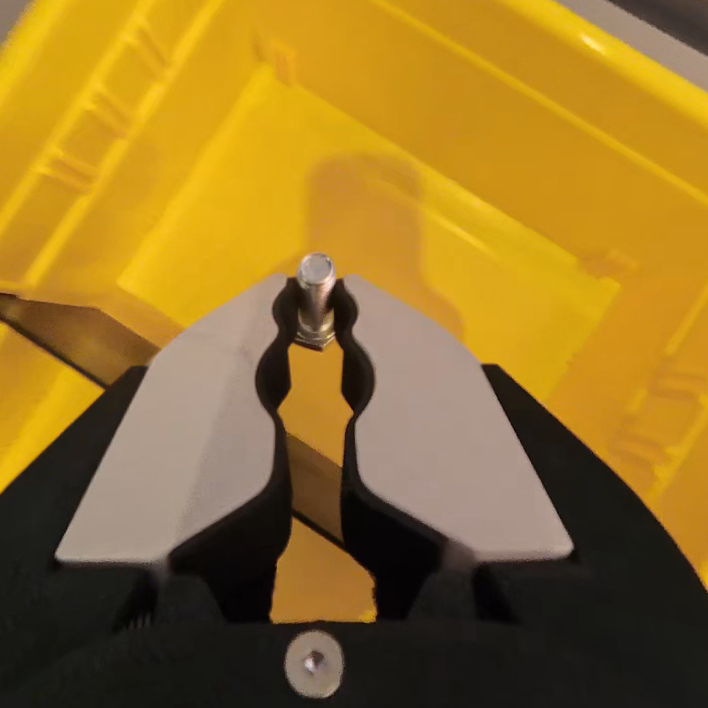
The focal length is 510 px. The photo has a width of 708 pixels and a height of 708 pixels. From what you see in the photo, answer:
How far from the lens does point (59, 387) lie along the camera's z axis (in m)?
0.220

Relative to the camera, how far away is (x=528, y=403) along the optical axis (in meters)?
0.091

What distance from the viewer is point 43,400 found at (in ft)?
0.719

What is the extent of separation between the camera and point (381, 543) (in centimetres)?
7.5

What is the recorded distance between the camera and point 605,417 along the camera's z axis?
184 mm

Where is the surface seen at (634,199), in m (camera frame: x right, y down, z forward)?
(0.087, -0.050, 0.162)

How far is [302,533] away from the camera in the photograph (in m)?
0.227

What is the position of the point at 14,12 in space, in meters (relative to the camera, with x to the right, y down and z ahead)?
(-0.156, -0.156, 0.210)

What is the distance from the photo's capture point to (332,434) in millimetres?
224

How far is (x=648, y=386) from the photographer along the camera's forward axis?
173 mm

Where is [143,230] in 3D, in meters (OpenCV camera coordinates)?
(-0.091, -0.054, 0.208)

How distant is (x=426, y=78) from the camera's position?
162 millimetres
